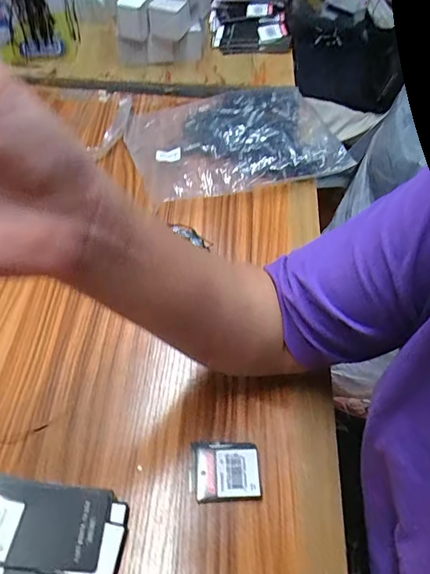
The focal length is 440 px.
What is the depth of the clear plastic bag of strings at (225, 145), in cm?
55.8
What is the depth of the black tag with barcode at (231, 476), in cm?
34.8
